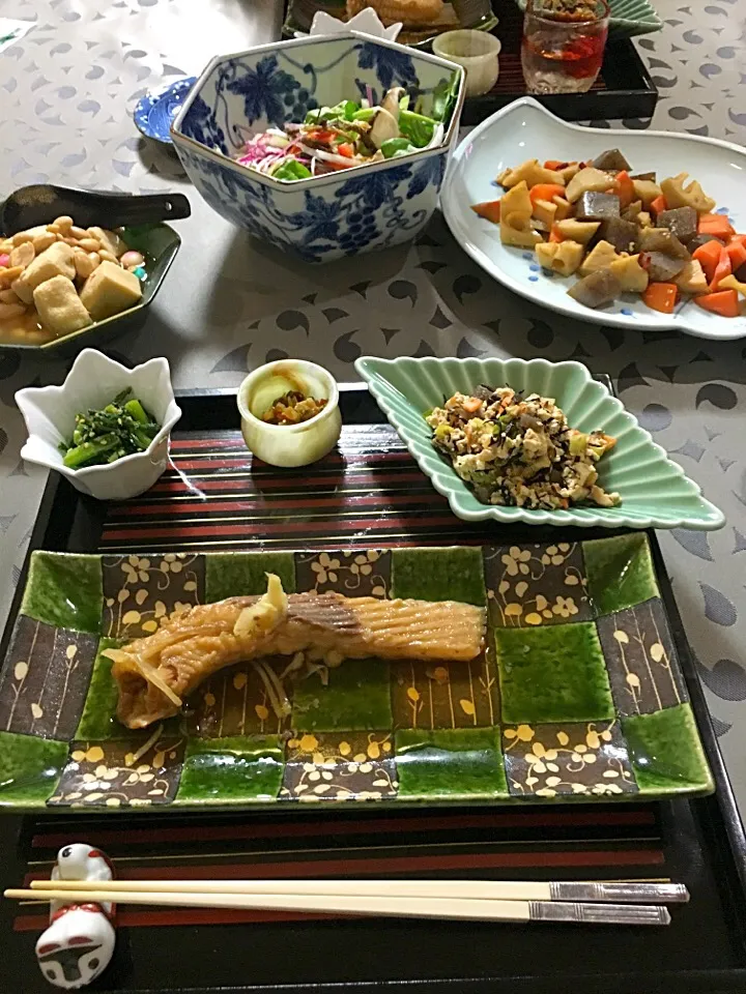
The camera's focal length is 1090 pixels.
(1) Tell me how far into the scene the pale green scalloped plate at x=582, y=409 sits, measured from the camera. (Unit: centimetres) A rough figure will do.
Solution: About 55 centimetres.
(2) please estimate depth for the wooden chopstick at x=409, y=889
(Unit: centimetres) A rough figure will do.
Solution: Approximately 41 centimetres.
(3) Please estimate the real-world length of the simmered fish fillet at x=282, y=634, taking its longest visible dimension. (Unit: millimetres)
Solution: Looks like 160 millimetres.
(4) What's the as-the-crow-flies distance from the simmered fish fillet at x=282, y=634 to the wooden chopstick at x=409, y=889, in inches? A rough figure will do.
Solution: Just about 5 inches.
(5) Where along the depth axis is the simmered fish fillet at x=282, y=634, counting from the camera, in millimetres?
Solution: Approximately 470 millimetres.
